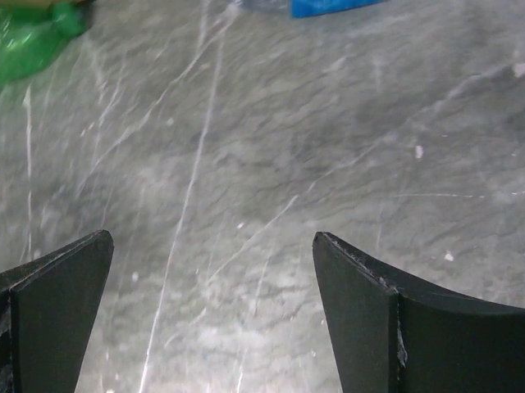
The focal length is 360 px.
Q: Left or right of the claw is the green bottle?
A: Left.
Q: How much more must the gripper move forward for its fingers to be level with the green bottle? Report lengths in inches. Roughly is fine. Say it as you would aloud.
A: Ten inches.
